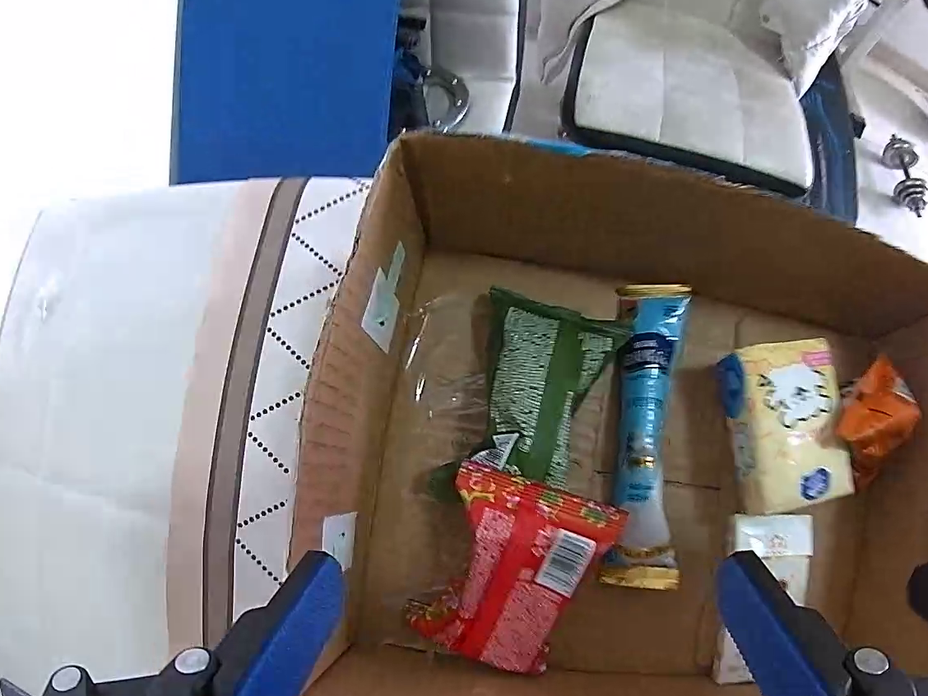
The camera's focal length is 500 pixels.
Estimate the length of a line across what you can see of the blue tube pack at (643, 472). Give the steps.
True size ≈ 17.9 cm
Opposite edges: (639, 586), (651, 285)
Size in the image = √((651 - 639)² + (586 - 285)²) = 301 px
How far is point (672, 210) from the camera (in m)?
0.23
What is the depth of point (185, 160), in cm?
50.3
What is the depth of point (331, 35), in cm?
46.3
